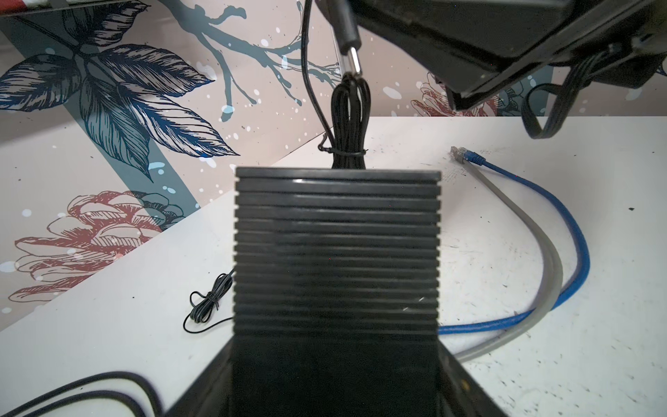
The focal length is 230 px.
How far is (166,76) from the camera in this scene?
47.3 cm

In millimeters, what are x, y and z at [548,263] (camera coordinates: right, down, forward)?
(205, 53, 221)

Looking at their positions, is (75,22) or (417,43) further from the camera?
(75,22)

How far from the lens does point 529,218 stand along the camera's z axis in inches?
10.25

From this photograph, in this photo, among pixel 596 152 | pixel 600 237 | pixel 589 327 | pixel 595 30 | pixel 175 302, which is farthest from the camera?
pixel 596 152

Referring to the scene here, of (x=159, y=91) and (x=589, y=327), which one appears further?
(x=159, y=91)

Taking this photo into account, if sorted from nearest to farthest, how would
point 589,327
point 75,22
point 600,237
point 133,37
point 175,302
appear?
point 589,327
point 600,237
point 175,302
point 75,22
point 133,37

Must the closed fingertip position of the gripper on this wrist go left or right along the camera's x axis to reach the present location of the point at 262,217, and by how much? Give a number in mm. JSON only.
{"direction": "left", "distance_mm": 20}

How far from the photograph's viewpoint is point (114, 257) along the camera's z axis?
463 mm

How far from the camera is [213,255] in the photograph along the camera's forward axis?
368 mm

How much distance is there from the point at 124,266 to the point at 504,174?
63.0 cm

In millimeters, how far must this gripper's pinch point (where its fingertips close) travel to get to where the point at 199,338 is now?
231

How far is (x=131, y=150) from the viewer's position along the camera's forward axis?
45.7 cm

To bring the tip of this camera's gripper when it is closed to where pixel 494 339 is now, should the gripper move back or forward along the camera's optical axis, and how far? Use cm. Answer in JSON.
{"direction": "forward", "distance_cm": 8.8}

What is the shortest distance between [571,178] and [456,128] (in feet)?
0.79

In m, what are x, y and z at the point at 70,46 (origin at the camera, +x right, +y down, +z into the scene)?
(-0.426, -0.239, 0.380)

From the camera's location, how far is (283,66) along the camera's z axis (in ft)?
2.09

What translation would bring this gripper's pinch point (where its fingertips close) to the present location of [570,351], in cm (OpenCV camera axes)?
(17.1, 4.8, 7.3)

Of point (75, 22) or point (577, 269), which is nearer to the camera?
point (577, 269)

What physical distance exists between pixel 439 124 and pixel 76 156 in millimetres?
712

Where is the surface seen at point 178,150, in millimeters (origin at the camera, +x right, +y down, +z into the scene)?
(-335, -108, 511)

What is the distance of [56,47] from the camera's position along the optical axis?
37.0 cm

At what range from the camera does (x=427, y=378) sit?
0.226 feet

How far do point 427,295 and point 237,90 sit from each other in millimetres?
631

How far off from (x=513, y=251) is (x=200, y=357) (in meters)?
0.34

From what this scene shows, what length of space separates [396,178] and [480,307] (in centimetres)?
19.9

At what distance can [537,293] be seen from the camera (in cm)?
20.3
